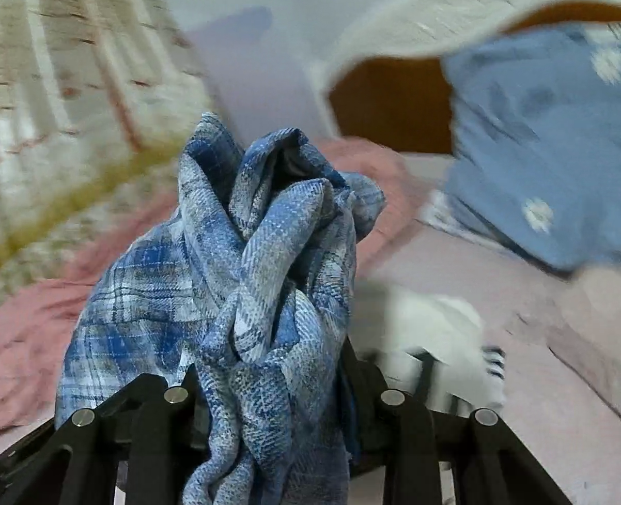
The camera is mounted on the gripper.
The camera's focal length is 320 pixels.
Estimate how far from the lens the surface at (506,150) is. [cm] 46.3 centimeters, roughly.
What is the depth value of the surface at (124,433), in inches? 2.5 inches, roughly.
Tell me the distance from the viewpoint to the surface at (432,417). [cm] About 7.3 centimeters from the camera.
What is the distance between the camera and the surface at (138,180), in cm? The surface at (138,180) sits about 102.2 centimeters away.
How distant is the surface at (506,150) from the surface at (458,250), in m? I get 0.204 meters.
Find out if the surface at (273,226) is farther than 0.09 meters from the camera Yes.
